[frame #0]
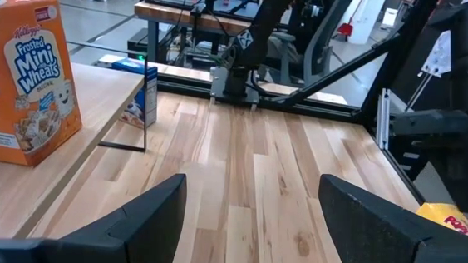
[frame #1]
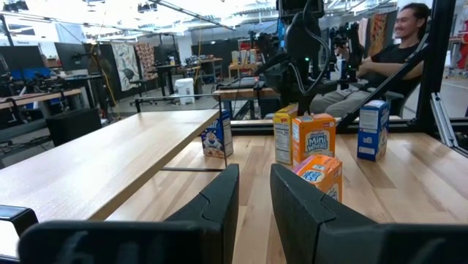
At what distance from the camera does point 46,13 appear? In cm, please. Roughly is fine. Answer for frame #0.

From the look of it, point 46,13 is 21 centimetres from the camera.

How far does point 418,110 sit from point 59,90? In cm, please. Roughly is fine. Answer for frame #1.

Taking depth into account, point 59,90 and point 418,110 are 393 centimetres apart.

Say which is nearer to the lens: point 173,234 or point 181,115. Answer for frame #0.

In the comparison between point 173,234 and point 181,115, the closer to the camera is point 173,234.

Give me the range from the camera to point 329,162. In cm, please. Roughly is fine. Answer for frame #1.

The depth of point 329,162 is 28 centimetres.

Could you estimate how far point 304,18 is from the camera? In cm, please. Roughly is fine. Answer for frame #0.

The camera sees point 304,18 at a depth of 161 centimetres.

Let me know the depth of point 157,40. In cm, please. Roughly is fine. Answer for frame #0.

From the lens, point 157,40 is about 175 centimetres away.

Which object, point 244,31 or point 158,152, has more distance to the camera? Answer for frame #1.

Of the two, point 244,31 and point 158,152, the farther is point 244,31.

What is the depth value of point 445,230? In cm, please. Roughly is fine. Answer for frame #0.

Looking through the camera, point 445,230 is about 6 centimetres away.

